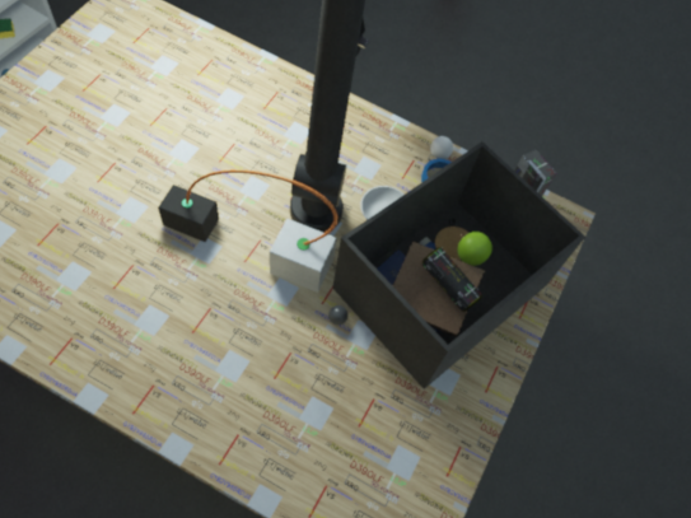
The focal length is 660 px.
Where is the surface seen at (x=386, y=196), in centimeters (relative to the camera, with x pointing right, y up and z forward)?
(9.8, 14.9, 159.0)

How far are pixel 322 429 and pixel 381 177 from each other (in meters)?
0.640

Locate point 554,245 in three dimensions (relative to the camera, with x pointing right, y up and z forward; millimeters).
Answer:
(449, 30, 1412)

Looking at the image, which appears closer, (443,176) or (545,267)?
(545,267)

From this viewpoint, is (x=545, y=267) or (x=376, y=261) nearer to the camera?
(x=545, y=267)

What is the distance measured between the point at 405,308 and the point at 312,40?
1.856 metres

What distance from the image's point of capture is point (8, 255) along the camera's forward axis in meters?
1.438

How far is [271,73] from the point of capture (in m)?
1.761

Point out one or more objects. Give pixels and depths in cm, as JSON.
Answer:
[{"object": "ball", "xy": [442, 148], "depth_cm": 162.9}, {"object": "can", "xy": [451, 279], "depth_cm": 130.8}]

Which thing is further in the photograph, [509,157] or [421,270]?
[509,157]

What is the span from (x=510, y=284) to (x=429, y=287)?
25.4 cm

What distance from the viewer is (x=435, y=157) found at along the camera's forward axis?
1.653 metres

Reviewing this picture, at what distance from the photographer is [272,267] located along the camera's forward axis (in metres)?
1.444

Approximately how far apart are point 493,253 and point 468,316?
0.587ft

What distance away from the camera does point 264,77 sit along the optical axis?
175.2 centimetres

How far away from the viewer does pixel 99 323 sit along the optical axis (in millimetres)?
1381

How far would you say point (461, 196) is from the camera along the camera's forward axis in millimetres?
1587

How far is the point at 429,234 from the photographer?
1559 millimetres
